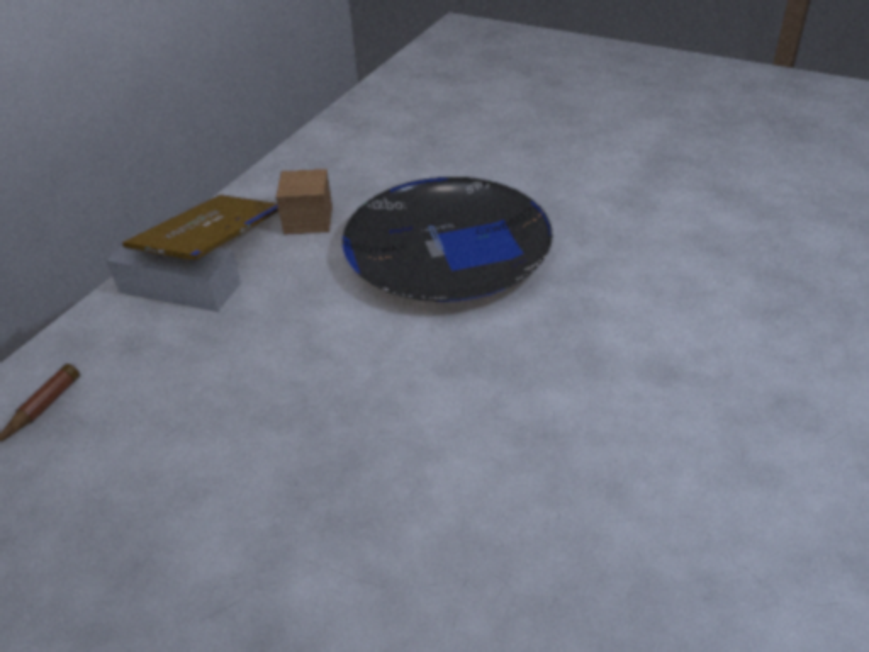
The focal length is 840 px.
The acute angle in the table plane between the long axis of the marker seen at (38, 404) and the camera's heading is 26°.
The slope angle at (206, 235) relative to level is 17°.
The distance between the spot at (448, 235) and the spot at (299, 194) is 6.5 inches.
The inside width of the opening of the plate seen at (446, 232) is 8.6 inches.
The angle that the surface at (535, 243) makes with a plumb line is 63°.
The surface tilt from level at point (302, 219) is 90°.
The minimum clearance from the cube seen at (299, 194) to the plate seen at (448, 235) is 1.0 inches.
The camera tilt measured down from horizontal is 42°.
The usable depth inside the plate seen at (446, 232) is 0.8 inches.
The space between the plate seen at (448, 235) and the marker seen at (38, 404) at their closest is 10.7 inches.
